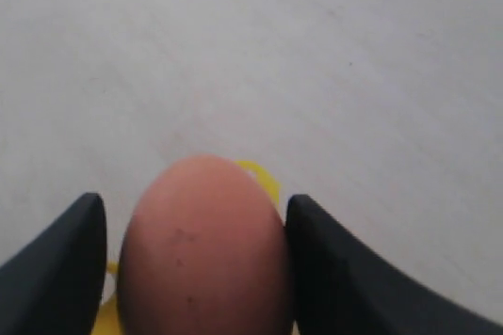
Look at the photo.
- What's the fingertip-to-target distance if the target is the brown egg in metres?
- Around 0.025m.
